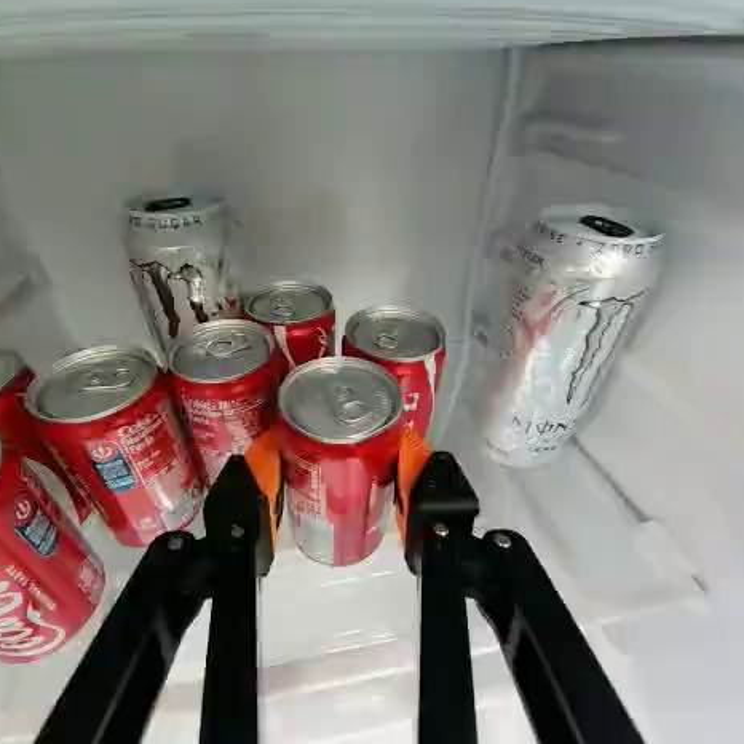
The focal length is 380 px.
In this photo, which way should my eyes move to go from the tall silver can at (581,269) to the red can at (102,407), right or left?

left

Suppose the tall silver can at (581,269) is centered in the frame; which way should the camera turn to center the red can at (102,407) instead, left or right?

left

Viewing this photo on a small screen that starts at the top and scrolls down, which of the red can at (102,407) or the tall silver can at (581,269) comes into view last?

the red can

